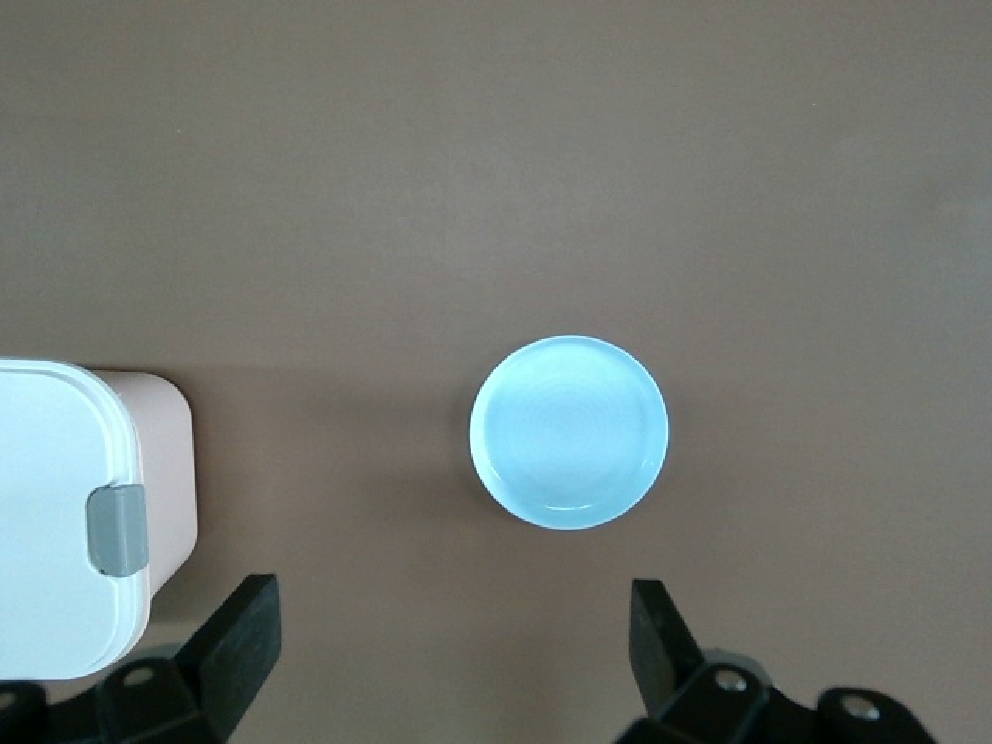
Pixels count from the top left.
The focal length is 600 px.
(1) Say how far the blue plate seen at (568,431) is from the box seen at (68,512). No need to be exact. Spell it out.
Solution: Forty-one centimetres.
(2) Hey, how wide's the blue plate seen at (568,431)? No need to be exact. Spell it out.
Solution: Nineteen centimetres.
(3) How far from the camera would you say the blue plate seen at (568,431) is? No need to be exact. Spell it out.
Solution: Fifty-seven centimetres.
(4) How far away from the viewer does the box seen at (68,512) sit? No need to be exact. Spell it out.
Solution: Forty-three centimetres.
